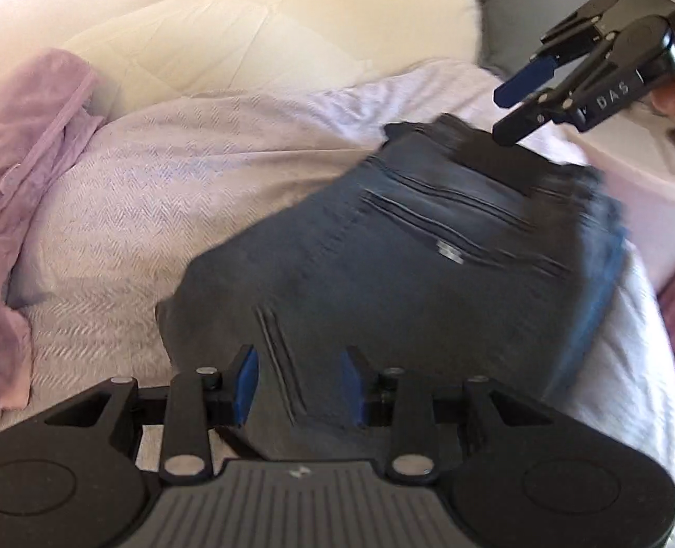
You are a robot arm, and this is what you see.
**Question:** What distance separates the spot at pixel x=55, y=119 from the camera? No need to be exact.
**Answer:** ~356 millimeters.

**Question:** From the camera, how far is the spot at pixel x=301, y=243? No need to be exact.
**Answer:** ~274 millimeters.

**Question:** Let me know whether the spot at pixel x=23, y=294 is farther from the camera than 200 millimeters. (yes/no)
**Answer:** Yes.

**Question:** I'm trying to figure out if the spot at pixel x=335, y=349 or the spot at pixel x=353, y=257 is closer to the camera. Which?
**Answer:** The spot at pixel x=335, y=349.

